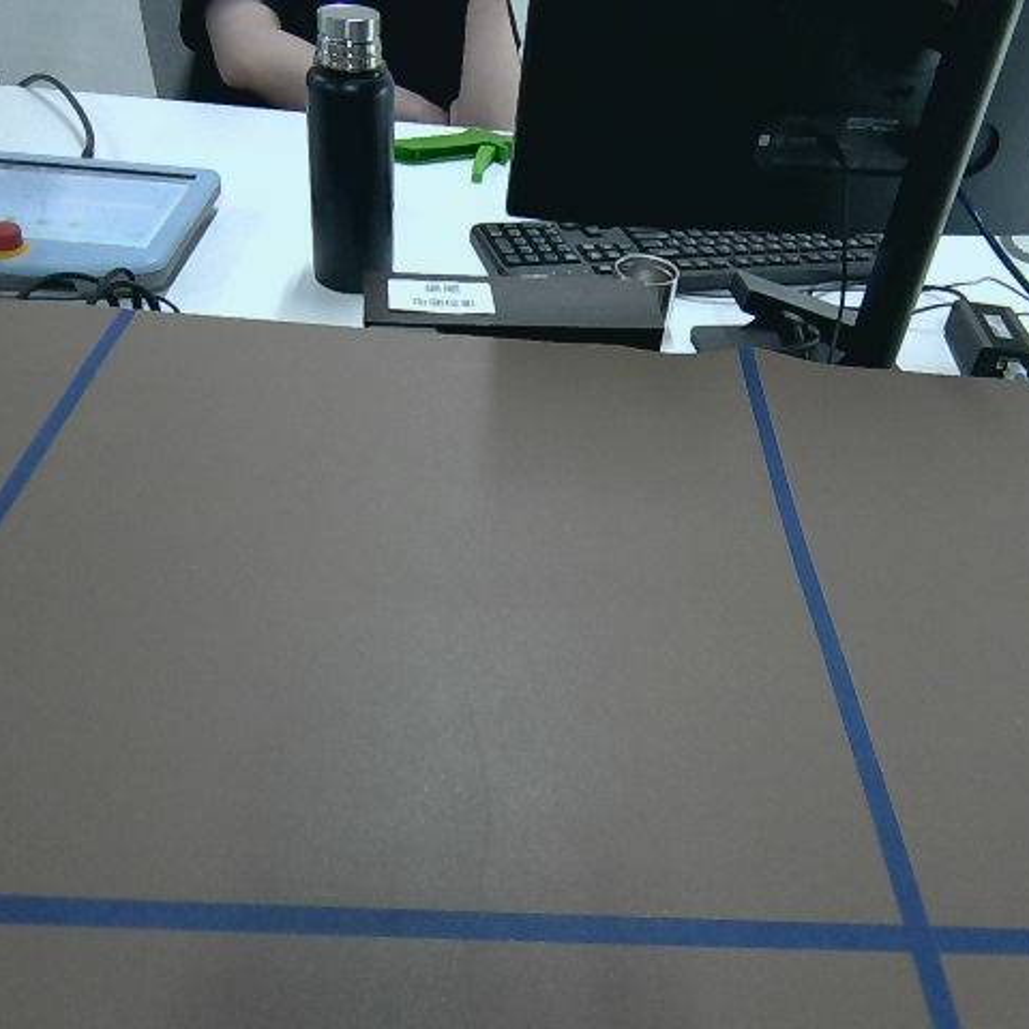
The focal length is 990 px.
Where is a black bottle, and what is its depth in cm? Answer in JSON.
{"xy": [346, 80], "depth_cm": 75.9}
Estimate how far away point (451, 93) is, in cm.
138.9
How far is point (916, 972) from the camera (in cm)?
34.4
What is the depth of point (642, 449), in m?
0.564
